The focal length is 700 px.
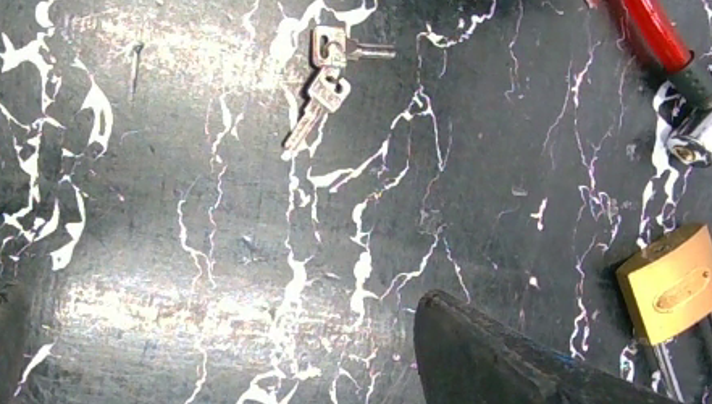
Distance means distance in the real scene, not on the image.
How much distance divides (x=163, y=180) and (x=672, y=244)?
273mm

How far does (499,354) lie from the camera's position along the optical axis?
10.9 centimetres

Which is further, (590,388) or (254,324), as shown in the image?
(254,324)

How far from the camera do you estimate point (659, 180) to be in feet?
1.34

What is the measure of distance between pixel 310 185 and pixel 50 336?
0.13 metres

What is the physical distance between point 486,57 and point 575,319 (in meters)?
0.15

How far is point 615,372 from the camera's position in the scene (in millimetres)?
410

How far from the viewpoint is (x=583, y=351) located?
39.9 centimetres

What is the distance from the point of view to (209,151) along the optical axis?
0.980 feet

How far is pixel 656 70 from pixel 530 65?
0.08m

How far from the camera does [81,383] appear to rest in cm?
28.3

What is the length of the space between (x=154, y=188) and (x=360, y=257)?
10.4cm

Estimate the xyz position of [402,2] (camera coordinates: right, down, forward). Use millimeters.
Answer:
(20, -92, 333)

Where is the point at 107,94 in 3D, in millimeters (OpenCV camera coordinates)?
(-103, -45, 278)

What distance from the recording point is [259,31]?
0.997ft

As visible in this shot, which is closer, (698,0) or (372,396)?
(372,396)

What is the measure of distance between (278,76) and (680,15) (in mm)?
227

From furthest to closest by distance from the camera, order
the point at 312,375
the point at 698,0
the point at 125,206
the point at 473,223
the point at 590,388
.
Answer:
the point at 698,0 > the point at 473,223 > the point at 312,375 > the point at 125,206 > the point at 590,388

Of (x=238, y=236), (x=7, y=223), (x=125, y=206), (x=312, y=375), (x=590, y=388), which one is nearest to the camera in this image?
(x=590, y=388)

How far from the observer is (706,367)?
439mm

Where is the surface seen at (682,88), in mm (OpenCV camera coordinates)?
(166, -59, 399)

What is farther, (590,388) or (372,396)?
(372,396)

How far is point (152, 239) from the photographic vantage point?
11.47 inches
